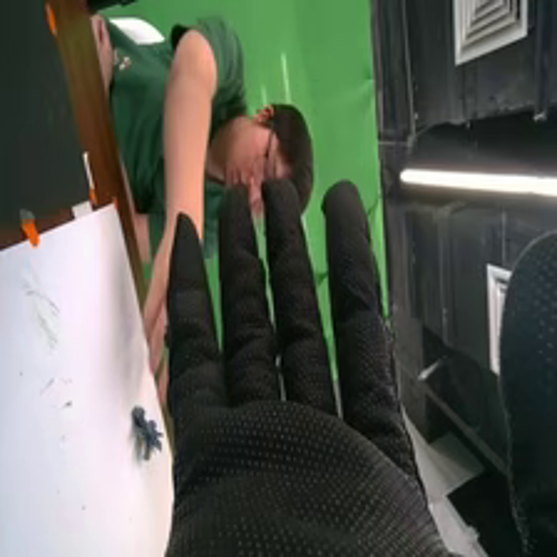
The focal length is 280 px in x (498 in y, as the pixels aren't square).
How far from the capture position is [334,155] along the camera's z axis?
1.58 m

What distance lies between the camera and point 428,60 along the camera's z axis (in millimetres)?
2515

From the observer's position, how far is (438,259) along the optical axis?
111.11 inches

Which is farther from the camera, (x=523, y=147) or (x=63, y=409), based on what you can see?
(x=523, y=147)

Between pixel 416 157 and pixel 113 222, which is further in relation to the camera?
pixel 416 157

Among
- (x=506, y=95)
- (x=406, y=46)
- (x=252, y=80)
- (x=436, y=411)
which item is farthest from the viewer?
(x=436, y=411)

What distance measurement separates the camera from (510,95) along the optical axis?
1.92 m

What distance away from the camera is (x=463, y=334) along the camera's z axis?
2.68 m

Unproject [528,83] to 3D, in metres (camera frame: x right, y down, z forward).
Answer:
(1.607, -0.708, 1.813)

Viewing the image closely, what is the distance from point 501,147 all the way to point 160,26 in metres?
2.39

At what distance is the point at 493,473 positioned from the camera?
320.6 cm

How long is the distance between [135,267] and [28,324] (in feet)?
0.86

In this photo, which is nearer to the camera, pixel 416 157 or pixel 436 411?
pixel 416 157

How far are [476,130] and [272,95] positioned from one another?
186.2cm

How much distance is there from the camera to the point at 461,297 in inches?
103.02

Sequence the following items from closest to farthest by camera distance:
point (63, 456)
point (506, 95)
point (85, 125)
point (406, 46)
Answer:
1. point (63, 456)
2. point (85, 125)
3. point (506, 95)
4. point (406, 46)

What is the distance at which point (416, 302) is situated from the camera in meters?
3.30

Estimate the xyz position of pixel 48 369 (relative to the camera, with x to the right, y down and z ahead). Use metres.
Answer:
(-0.191, 0.043, 0.229)

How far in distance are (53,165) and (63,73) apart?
0.09m

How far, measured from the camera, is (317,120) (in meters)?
1.52

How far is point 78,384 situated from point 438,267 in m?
3.14

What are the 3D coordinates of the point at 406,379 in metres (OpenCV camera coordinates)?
(1.845, 0.849, 4.121)

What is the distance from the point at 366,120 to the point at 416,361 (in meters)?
2.77
